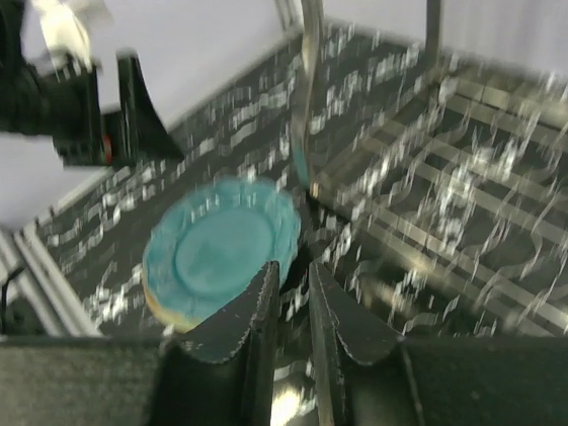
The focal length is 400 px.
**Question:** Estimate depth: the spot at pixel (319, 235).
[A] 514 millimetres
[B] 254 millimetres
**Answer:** [A] 514 millimetres

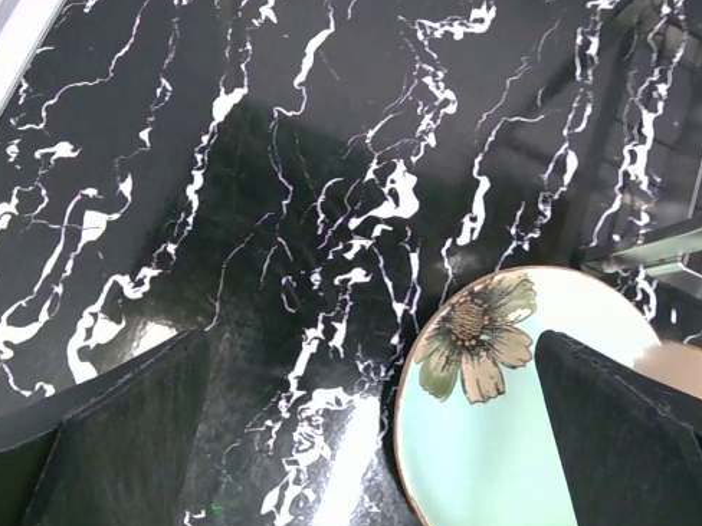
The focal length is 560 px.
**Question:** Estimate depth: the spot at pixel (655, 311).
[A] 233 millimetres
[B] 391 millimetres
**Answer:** [B] 391 millimetres

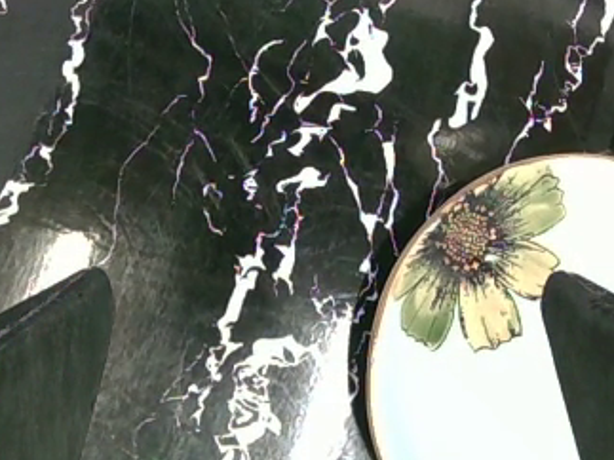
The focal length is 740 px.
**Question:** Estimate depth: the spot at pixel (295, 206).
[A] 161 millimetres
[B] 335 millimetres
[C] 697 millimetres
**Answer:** [B] 335 millimetres

